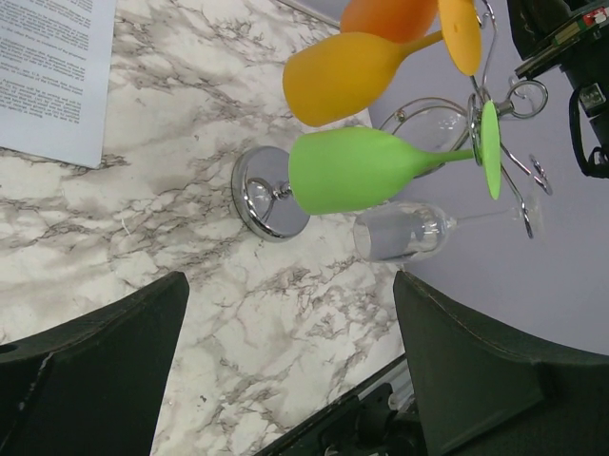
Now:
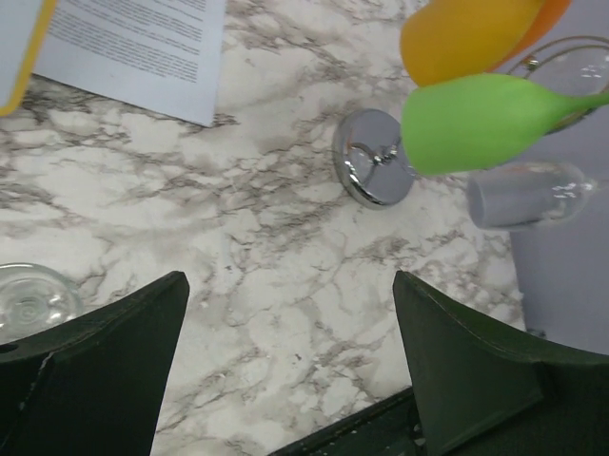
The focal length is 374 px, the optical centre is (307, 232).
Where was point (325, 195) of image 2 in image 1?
[225, 231]
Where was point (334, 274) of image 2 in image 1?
[237, 309]
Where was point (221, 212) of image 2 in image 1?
[112, 256]
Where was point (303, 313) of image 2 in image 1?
[206, 352]
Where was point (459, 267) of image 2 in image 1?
[358, 290]
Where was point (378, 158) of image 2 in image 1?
[276, 193]
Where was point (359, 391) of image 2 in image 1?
[268, 424]
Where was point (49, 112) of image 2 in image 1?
out of view
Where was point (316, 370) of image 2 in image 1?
[223, 409]
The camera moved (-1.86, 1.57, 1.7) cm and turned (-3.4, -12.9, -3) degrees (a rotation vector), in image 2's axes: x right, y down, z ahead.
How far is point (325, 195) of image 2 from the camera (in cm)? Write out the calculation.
Same point in image 1: (225, 231)
Lens distortion: small
Corrected for the turn = (225, 231) rotated by (3.4, 12.9, 3) degrees = (311, 207)
Parallax in x = 311 - 325 = -14 px
Pixels from centre = 311 - 307 = 4 px
Depth = (focal length · move right - pixels from centre · move ahead) / parallax = (374 · (-1.86) - 4 · 1.7) / (-14) = (-695.64 - 6.8) / (-14) = -702.44 / (-14) = 50.2 cm
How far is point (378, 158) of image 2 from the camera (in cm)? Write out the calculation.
Same point in image 1: (276, 193)
Lens distortion: small
Corrected for the turn = (276, 193) rotated by (3.4, 12.9, 3) degrees = (363, 171)
Parallax in x = 363 - 378 = -15 px
Pixels from centre = 363 - 307 = 56 px
Depth = (focal length · move right - pixels from centre · move ahead) / parallax = (374 · (-1.86) - 56 · 1.7) / (-15) = (-695.64 - 95.2) / (-15) = -790.84 / (-15) = 52.7 cm
